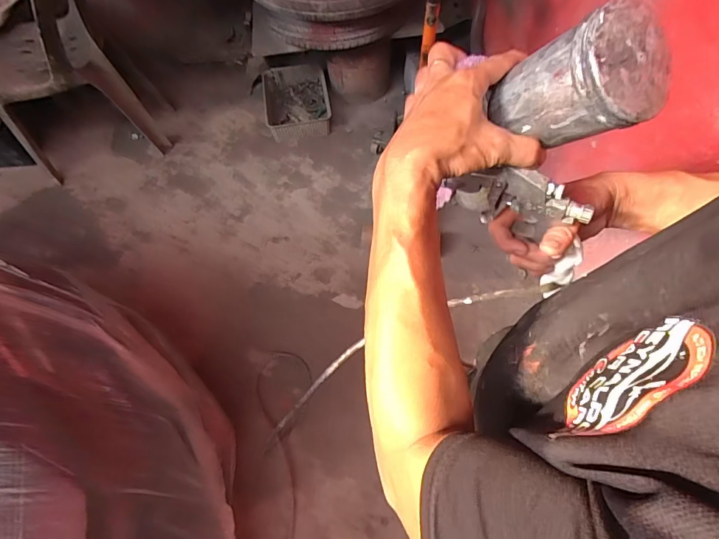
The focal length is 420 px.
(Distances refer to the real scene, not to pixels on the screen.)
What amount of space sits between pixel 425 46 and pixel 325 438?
1.142 m

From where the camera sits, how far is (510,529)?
0.172 m

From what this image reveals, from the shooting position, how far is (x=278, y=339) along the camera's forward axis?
131.4cm

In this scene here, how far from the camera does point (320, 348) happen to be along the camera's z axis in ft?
4.261

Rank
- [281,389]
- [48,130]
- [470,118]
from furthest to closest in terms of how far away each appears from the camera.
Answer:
1. [48,130]
2. [281,389]
3. [470,118]

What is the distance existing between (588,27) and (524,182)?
11.4cm

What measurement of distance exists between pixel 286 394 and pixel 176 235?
69.7cm

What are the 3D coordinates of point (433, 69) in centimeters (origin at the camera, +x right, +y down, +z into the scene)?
(6.1, -16.4, 34.0)

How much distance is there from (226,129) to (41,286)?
44.43 inches

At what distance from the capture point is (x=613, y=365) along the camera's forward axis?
212 mm

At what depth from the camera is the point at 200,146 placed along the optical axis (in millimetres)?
1667

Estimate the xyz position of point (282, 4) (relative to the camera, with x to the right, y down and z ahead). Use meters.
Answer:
(-0.227, -0.782, 1.224)

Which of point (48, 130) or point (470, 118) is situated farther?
point (48, 130)

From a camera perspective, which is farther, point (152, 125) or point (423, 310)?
point (152, 125)

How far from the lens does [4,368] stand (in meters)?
0.569

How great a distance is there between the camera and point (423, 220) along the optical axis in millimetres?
292

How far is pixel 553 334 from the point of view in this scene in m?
0.329

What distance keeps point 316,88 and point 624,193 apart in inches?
62.43

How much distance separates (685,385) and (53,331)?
0.793 metres

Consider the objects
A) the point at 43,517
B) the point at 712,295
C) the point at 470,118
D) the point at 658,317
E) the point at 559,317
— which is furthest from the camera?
the point at 43,517

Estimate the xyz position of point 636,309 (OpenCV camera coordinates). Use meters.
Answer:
(0.183, 0.027, 0.274)

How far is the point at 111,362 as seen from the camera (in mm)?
703

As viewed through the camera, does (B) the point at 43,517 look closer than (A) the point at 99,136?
Yes
